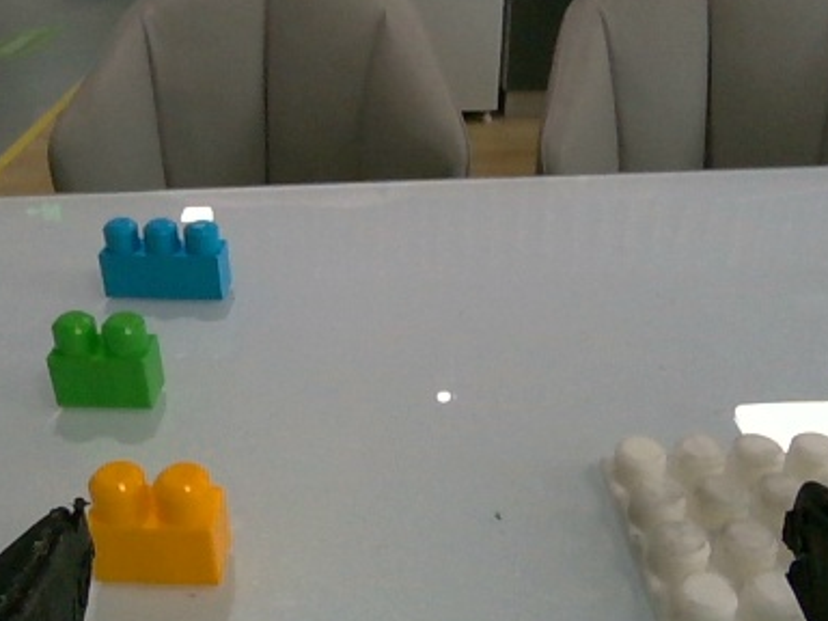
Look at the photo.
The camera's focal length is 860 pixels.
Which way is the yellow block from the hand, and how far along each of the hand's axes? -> Go 93 mm to the left, 222 mm down and 227 mm forward.
